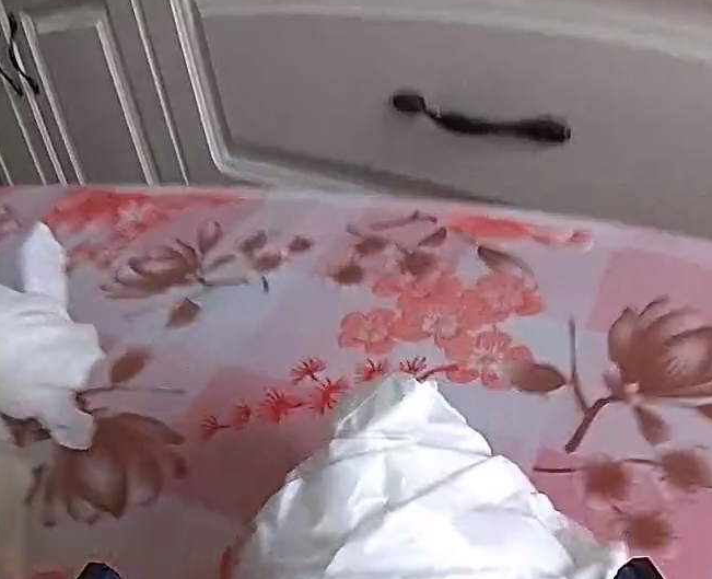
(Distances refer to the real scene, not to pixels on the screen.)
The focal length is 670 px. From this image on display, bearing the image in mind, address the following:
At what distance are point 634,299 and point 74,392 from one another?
0.650ft

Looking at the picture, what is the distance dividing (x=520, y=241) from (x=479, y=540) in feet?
0.618

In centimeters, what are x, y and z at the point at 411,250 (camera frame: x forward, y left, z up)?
(27.5, -2.3, 1.6)

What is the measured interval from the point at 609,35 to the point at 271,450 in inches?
10.56

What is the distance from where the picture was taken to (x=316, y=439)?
19.7 centimetres

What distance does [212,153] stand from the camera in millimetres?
636

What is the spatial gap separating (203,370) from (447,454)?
14.6 centimetres

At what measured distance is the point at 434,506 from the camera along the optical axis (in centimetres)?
9.6

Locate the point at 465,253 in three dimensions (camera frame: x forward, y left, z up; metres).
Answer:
(0.267, -0.043, 0.015)

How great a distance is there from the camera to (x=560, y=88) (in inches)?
14.01

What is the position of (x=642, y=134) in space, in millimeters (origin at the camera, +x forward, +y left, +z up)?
(335, -152, 88)

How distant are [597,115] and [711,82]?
0.072 metres

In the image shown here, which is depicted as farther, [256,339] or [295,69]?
[295,69]

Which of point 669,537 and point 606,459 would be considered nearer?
point 669,537

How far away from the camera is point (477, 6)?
363 millimetres

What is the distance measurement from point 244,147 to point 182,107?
90 millimetres

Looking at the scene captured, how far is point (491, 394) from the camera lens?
0.661ft

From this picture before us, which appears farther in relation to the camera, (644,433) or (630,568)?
(644,433)

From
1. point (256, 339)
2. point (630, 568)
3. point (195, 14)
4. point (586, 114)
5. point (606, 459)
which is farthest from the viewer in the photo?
point (195, 14)

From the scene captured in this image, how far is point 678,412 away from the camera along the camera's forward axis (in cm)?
18.3

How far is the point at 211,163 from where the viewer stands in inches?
25.48

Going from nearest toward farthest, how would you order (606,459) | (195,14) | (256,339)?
(606,459) → (256,339) → (195,14)

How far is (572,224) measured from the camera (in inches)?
10.78
